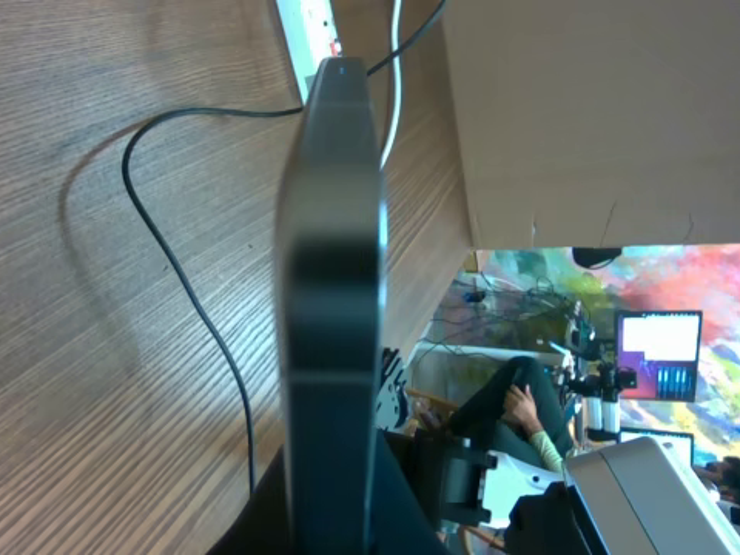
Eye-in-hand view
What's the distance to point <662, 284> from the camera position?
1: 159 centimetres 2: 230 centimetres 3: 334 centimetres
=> 2: 230 centimetres
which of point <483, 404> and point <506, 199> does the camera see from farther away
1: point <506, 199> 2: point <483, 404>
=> 2: point <483, 404>
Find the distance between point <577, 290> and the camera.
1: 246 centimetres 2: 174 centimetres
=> 1: 246 centimetres
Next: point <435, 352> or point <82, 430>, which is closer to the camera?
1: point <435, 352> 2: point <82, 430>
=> 2: point <82, 430>
